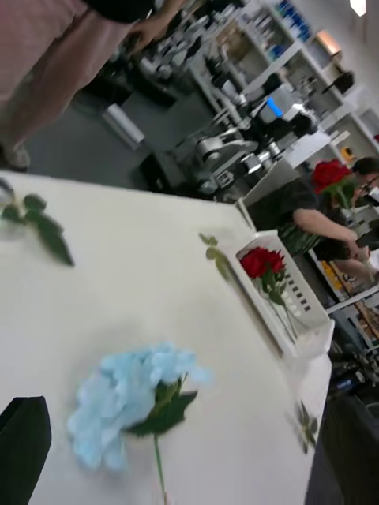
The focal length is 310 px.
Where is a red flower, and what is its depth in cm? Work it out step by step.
Position in the image: (257, 262)
Edges: (258, 246), (265, 272)
Span in the image = √((265 − 258)² + (272 − 246)²) = 27 px
True span ≈ 8.3 cm
Depth = focal length × true span / span in the image = 310 × 8.3 / 27 = 95.3 cm
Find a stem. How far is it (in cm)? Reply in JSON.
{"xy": [158, 460], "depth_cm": 39.2}
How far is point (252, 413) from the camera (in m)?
0.60
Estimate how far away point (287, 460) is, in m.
0.61
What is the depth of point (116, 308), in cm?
48.5
